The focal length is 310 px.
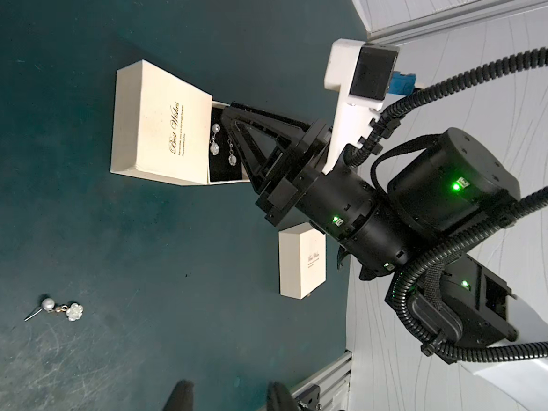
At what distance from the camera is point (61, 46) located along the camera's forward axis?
207 millimetres

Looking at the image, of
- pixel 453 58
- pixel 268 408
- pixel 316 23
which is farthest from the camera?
pixel 453 58

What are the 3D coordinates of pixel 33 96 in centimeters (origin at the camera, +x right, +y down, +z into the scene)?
(-15.9, -6.7, 19.2)

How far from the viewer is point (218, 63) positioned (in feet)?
1.141

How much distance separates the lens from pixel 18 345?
18.3 cm

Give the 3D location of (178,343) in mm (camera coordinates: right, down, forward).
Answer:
(-98, 131, 303)

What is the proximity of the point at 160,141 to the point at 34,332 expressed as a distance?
0.512ft

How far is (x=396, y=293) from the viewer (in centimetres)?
25.8

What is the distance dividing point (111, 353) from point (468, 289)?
28.9 cm

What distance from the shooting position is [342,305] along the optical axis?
70.5cm

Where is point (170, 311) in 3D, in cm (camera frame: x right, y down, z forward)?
(-10.3, 9.8, 29.5)

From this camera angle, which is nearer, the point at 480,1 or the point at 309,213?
the point at 309,213

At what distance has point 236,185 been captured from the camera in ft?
1.242

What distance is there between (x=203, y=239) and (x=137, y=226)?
8.3 cm

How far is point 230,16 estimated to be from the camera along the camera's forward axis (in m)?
0.362

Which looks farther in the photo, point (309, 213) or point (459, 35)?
point (459, 35)

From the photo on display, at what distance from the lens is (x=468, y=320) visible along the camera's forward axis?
26.4cm

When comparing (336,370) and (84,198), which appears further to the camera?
(336,370)

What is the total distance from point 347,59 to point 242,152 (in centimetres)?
11.6

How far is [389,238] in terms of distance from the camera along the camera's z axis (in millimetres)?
261

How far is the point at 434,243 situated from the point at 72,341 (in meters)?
0.276

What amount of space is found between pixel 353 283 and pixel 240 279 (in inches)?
18.33

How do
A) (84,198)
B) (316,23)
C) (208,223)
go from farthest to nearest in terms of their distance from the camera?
(316,23), (208,223), (84,198)
